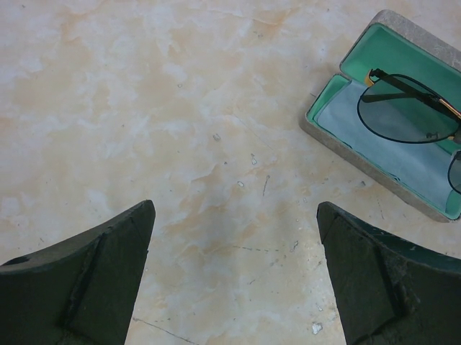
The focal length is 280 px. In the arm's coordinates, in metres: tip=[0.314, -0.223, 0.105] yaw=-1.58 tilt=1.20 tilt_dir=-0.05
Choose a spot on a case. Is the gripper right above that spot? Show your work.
Case: pixel (392, 44)
Spot straight below the gripper: (226, 230)
Error right in the picture ≈ 0.119 m
Error up in the picture ≈ 0.129 m
Picture right, in the arm's axes = (cos(yaw), sin(yaw)) = (cos(-1.58), sin(-1.58)) = (-0.009, -1.000)
Picture up, in the arm's axes = (-sin(yaw), cos(yaw)) = (1.000, -0.009)
Move = error right × picture right + error up × picture up = 0.119 × (-0.009, -1.000) + 0.129 × (1.000, -0.009) = (0.128, -0.120) m
Goal = tip + move = (0.314, -0.223) + (0.128, -0.120) = (0.442, -0.343) m
Length of the move = √(0.128² + (-0.120)²) = 0.175 m
Lined up (within 0.02 m)? 0.175 ≥ 0.02, so no
